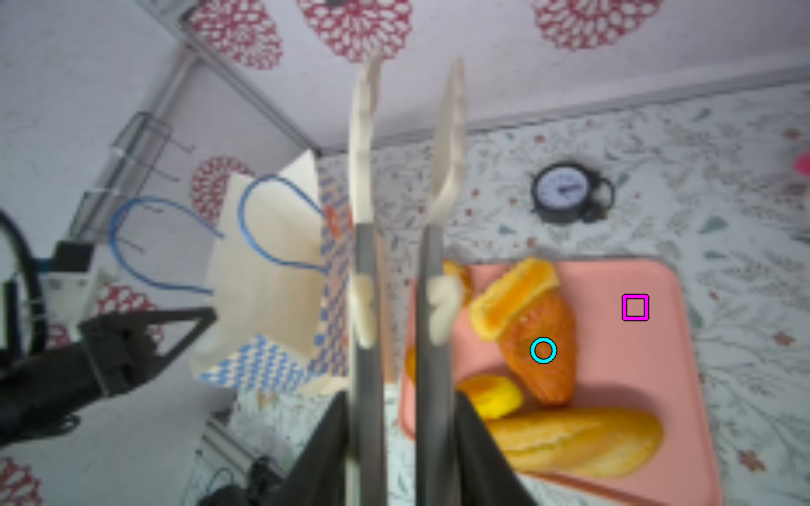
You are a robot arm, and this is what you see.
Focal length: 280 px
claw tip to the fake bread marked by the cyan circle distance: 32.4 centimeters
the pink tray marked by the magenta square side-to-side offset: right by 31.2 centimeters
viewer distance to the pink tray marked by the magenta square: 37.4 centimeters
